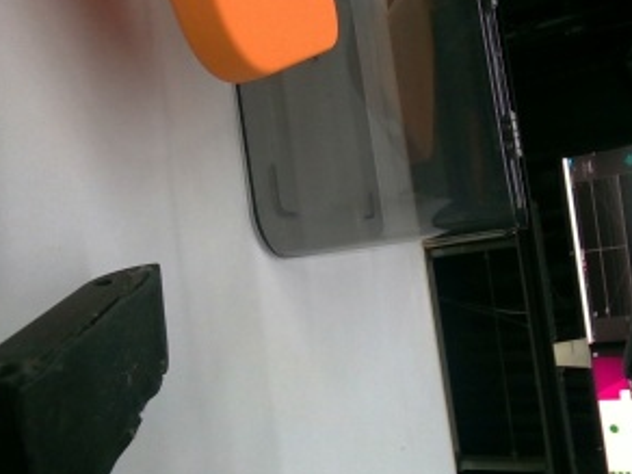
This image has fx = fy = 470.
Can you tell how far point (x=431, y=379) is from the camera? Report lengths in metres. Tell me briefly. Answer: Maybe 0.39 meters.
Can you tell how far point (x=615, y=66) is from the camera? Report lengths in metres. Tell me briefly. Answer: Maybe 1.55 meters.
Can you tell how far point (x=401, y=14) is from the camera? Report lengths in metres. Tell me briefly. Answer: Maybe 0.16 meters.
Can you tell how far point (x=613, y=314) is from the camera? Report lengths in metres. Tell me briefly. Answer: Maybe 1.40 meters.
